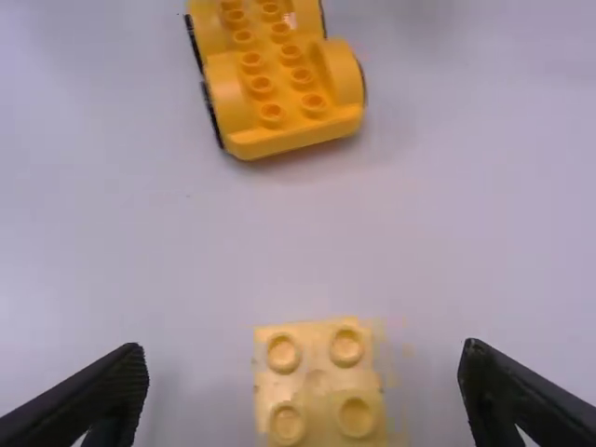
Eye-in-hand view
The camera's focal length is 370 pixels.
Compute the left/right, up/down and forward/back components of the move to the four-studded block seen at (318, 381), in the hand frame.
Right: 0.4cm; down: 0.1cm; back: 0.5cm.
